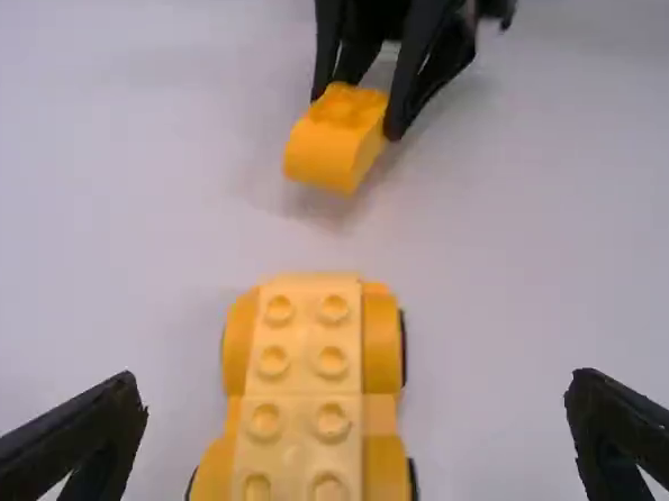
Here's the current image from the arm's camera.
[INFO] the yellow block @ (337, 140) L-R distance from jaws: 0.3 inches left
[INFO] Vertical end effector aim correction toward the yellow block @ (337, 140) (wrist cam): up
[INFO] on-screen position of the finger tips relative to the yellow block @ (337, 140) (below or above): below
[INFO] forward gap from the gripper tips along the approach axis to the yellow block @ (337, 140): 4.2 inches
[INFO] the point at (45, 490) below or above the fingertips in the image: below
